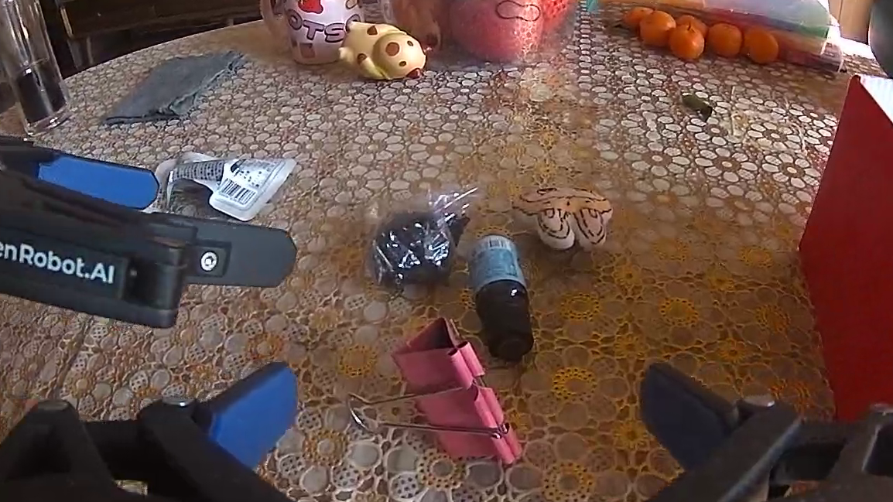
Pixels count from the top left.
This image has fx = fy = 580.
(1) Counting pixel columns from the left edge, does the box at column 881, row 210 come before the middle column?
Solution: no
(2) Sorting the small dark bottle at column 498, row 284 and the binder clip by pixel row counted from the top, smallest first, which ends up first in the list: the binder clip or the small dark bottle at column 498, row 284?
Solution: the small dark bottle
